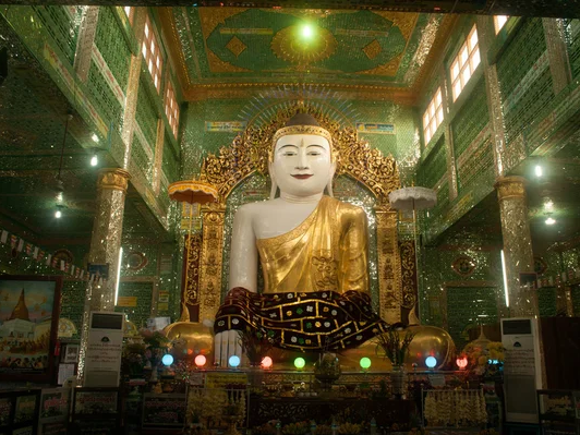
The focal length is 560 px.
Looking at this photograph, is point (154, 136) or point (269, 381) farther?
point (154, 136)

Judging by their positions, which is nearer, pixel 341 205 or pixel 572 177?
pixel 572 177

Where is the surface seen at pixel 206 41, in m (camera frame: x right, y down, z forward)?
(-1.51, -3.17, 10.15)

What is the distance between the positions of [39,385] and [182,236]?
14.7 ft

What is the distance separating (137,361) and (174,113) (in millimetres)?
6325

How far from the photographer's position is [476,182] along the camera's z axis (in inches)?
324

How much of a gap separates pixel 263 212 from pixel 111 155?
315 centimetres

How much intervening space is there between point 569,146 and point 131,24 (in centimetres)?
590

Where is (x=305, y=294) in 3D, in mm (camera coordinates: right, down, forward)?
(228, 1113, 8052)

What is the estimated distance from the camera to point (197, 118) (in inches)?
445

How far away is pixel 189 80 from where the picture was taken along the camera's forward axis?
11.2 m

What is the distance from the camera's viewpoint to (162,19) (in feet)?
31.0

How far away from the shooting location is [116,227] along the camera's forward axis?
6960mm

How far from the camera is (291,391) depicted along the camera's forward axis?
542cm

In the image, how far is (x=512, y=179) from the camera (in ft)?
23.2

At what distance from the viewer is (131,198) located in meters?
8.37

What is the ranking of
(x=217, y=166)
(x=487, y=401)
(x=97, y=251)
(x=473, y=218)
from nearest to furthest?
(x=487, y=401), (x=97, y=251), (x=473, y=218), (x=217, y=166)

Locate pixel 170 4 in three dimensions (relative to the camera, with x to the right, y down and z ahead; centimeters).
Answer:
(-91, -163, 430)

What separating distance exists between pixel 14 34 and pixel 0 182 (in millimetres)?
4395

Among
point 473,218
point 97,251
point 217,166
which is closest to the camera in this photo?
point 97,251

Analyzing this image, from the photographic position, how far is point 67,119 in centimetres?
595

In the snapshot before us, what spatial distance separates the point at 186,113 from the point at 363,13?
13.4ft

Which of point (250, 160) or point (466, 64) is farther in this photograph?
point (250, 160)
